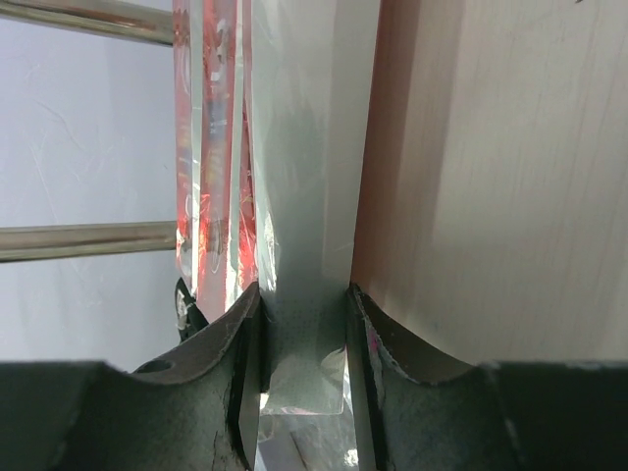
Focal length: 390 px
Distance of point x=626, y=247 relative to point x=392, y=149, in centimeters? Roughly 7.8 cm in a straight line.
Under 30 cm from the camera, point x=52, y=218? no
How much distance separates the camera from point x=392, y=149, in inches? 5.5 in.
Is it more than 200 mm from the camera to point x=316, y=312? no
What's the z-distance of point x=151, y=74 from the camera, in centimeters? Close to 57.4 cm.
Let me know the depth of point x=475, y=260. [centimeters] Roughly 11.4 cm.
